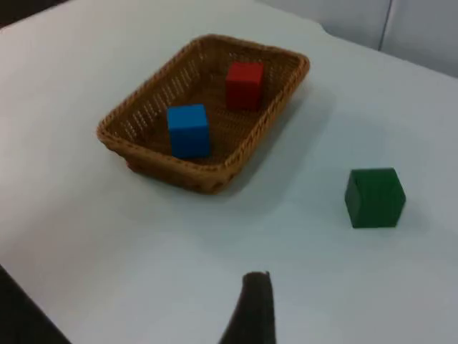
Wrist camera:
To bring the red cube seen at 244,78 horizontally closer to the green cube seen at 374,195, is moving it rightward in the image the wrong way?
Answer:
no
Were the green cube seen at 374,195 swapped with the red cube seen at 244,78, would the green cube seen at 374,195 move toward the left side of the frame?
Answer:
yes
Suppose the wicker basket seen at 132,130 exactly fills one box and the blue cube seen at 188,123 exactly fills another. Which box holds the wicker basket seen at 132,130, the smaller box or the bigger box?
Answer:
the bigger box
